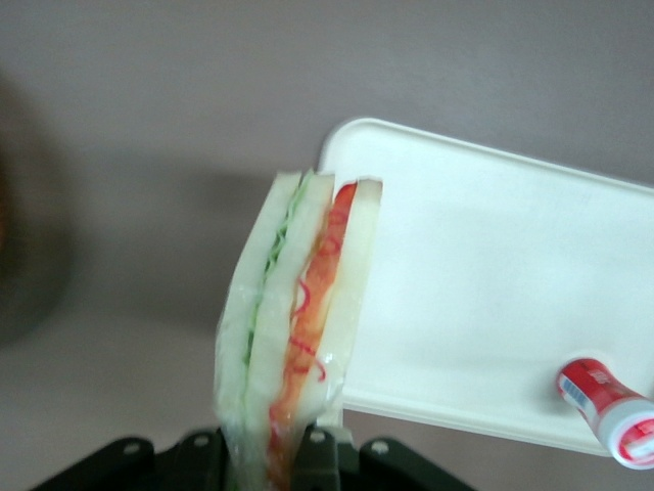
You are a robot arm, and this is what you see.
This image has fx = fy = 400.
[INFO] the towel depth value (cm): not found
